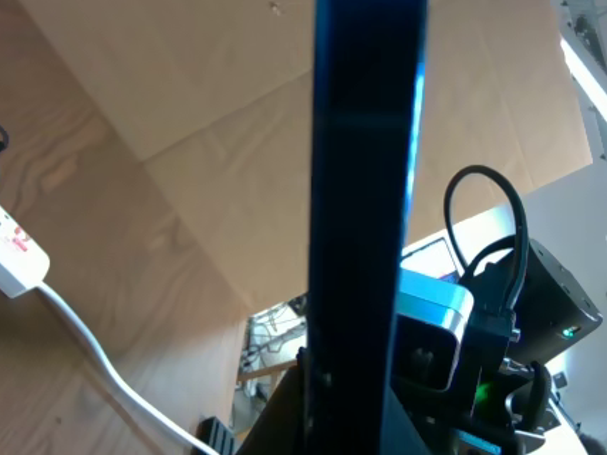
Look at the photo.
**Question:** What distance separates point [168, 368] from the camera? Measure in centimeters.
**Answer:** 70.3 cm

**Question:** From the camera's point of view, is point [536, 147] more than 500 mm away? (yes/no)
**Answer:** yes

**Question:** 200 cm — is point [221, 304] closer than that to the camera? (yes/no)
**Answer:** yes

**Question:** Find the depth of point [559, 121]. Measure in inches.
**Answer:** 33.1 in

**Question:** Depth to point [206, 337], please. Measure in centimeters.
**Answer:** 84.4 cm

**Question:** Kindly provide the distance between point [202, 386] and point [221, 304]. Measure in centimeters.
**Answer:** 21.8 cm

